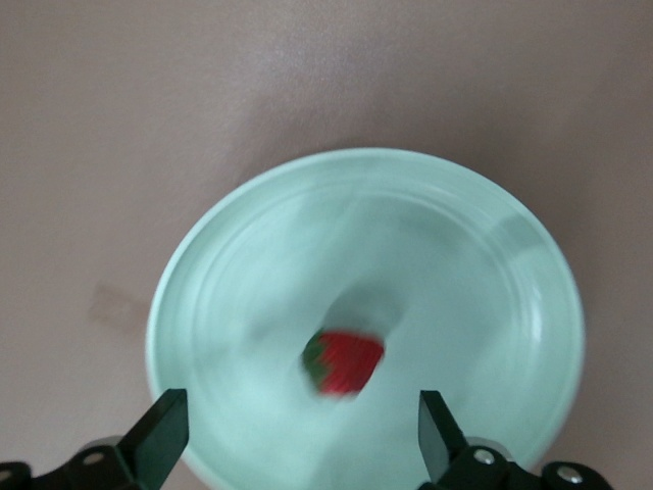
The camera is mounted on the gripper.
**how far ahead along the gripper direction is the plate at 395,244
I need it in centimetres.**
The plate at 395,244: 2.9 centimetres.

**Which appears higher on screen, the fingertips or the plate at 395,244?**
In the photo, the plate at 395,244 appears higher than the fingertips.

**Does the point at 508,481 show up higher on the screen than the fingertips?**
Nope.

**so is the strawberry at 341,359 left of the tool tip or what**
Nope.

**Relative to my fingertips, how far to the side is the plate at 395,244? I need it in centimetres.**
4.1 centimetres to the right, roughly.

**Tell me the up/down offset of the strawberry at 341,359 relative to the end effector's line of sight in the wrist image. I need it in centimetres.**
Roughly 1.3 centimetres up.

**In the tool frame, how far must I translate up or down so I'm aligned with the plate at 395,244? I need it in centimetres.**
It's 6.2 centimetres up in the gripper's frame.

